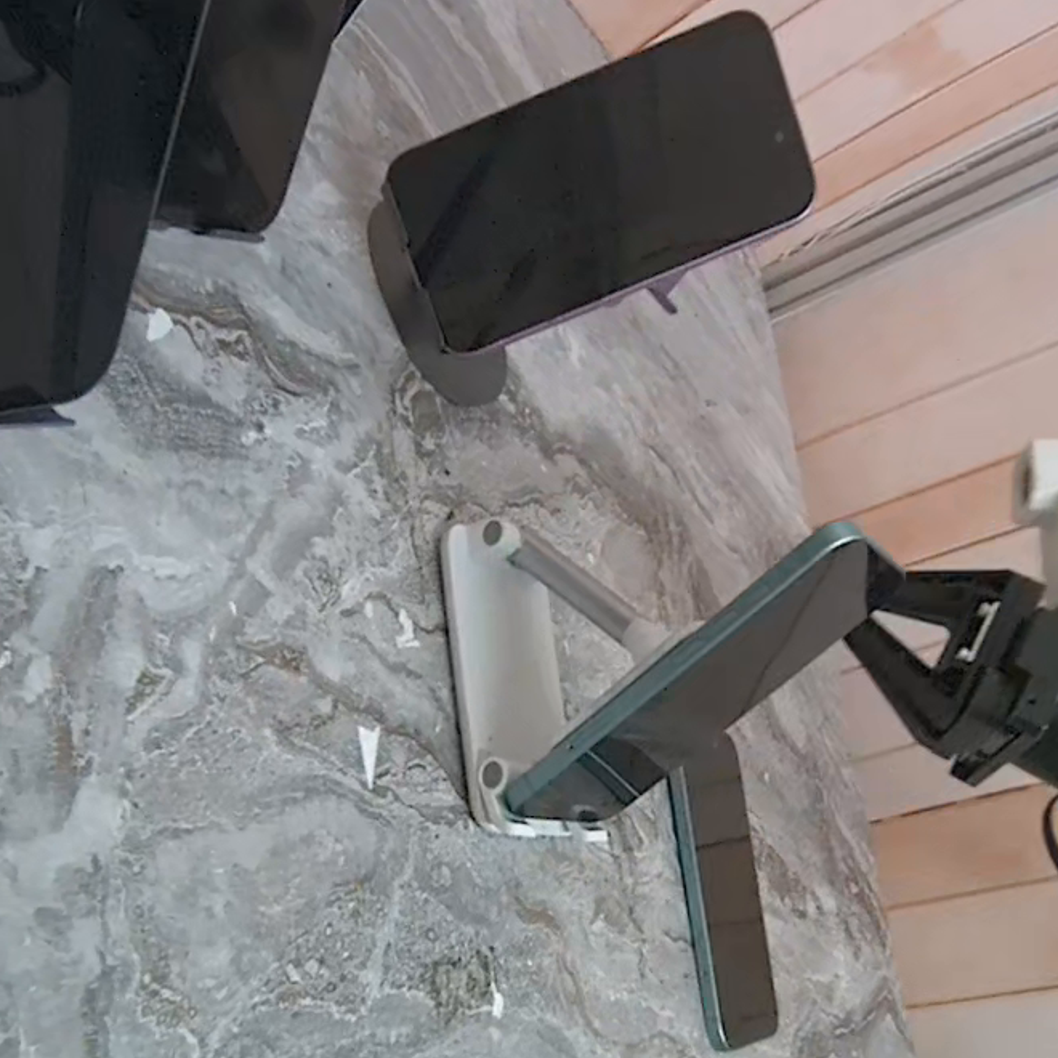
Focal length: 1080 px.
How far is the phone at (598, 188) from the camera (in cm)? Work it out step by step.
Physical span ~ 14.6 cm
Edge pixels: (412, 269), (793, 105)
Span in pixels = sqrt((793 - 412)**2 + (269 - 105)**2) = 415 px
Depth = focal length * physical span / span in pixels = 1080 * 14.6 / 415 = 38.0 cm
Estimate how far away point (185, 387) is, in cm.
31.3
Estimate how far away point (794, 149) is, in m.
0.38
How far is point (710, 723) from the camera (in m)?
0.40
